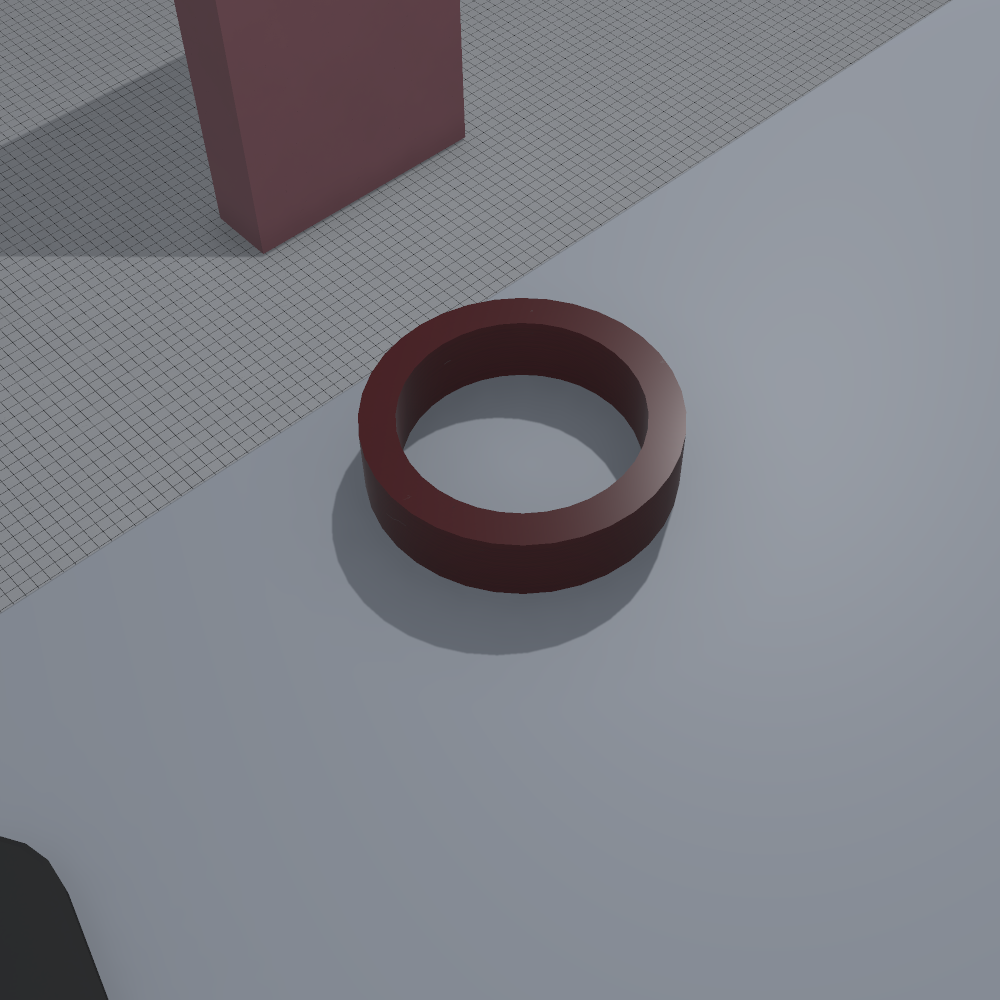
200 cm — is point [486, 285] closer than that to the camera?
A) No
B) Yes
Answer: B)
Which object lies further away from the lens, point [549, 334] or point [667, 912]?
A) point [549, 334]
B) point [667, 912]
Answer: A)
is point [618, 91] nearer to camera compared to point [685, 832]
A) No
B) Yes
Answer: A)
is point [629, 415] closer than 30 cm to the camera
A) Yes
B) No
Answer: B)
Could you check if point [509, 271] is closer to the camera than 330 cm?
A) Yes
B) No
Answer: A)
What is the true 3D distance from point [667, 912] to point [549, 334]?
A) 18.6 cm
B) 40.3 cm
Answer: A)
